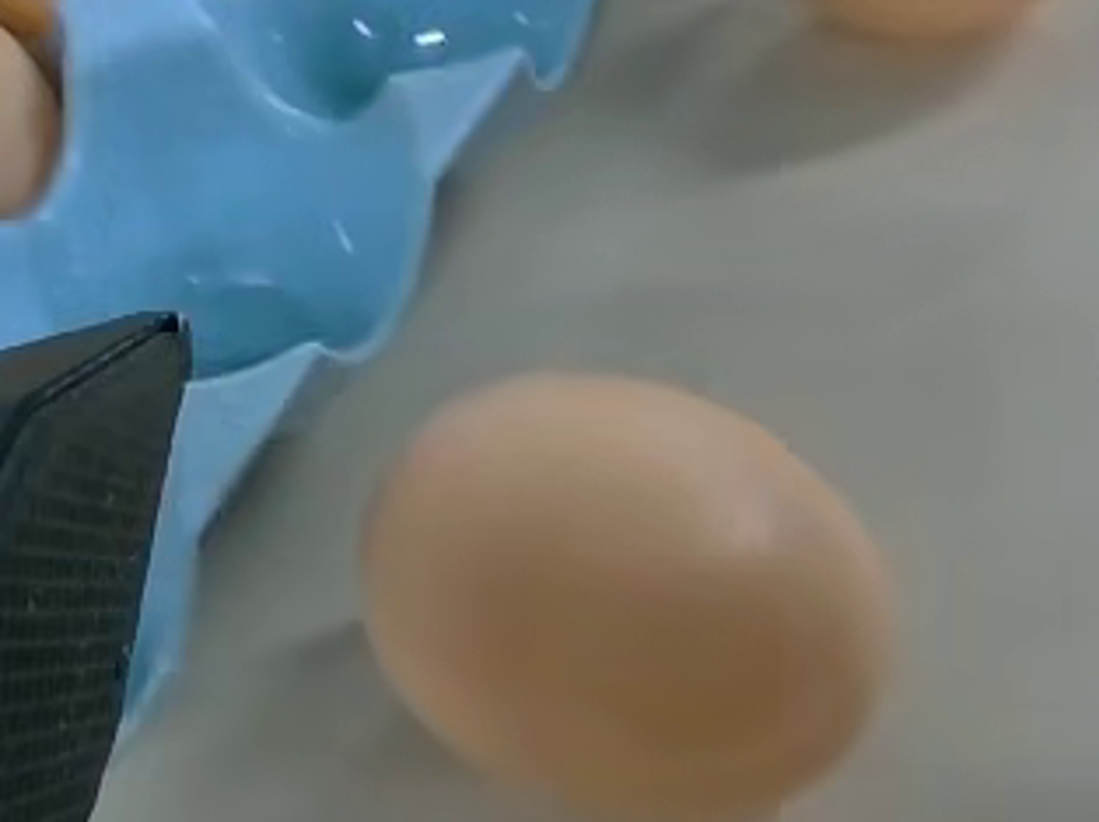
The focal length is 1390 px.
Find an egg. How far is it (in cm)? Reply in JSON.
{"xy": [621, 599], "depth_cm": 11.2}
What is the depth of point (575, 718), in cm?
11.3
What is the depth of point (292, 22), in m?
0.19
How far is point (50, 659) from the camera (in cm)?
7.5
